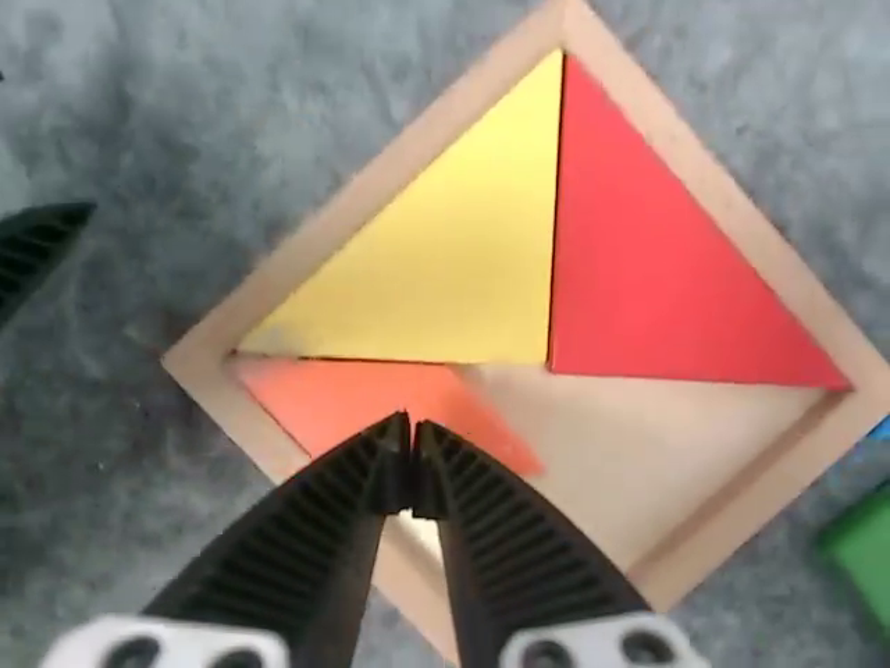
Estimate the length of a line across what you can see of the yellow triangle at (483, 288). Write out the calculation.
Physical size ≈ 4.8 cm
Edges: (396, 195), (546, 355)
Size in pixels = √((546 − 396)² + (355 − 195)²) = 219 px
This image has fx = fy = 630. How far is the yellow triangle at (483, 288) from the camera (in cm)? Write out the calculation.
Depth = focal length × physical size / size in pixels = 630 × 4.8 / 219 = 13.8 cm
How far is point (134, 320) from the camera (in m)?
0.148
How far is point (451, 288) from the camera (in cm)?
14.0
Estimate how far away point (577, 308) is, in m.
0.141
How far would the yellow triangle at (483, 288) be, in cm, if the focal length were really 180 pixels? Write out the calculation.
Depth = focal length × physical size / size in pixels = 180 × 4.8 / 219 = 3.9 cm
